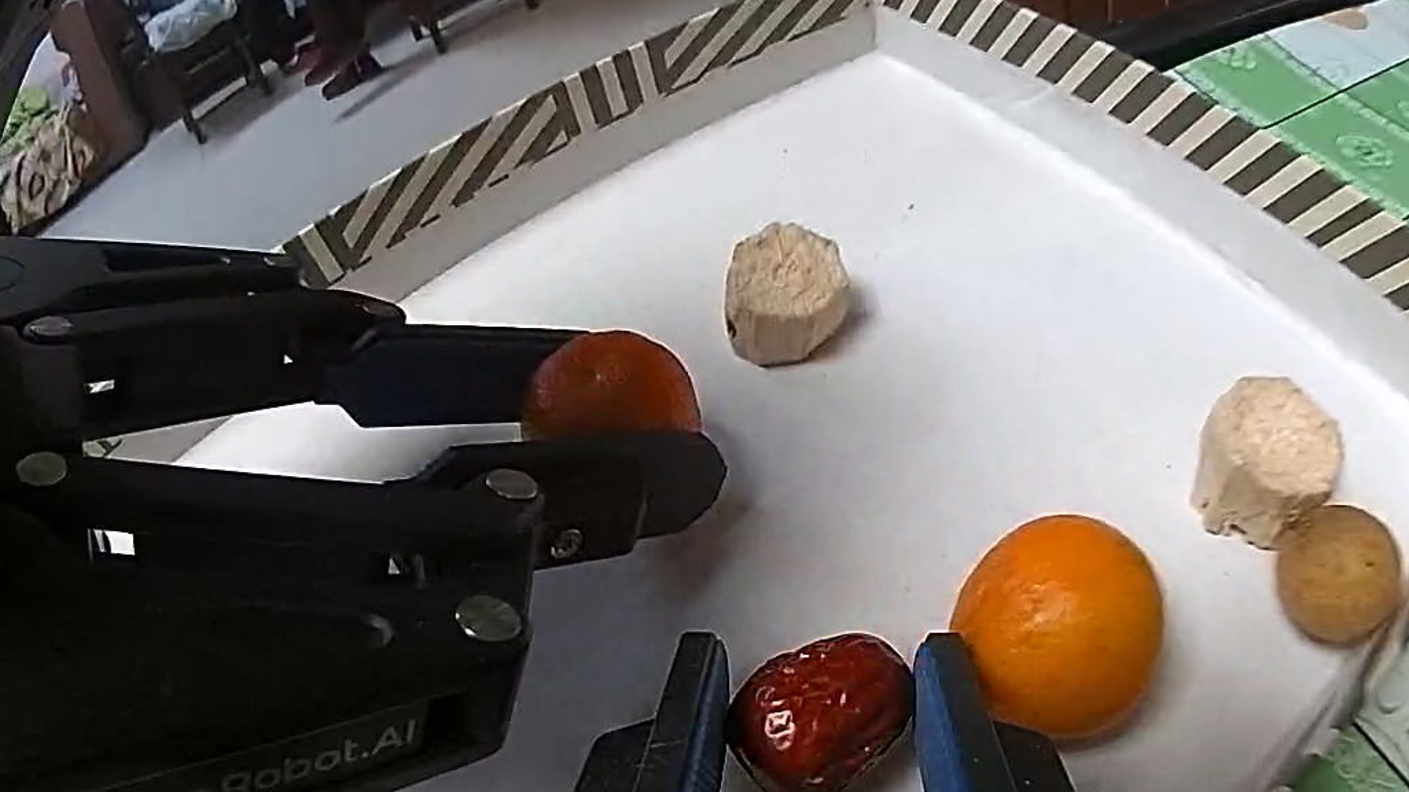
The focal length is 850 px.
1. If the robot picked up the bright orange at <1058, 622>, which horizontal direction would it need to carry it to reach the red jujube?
Left
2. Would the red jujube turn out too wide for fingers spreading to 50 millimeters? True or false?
False
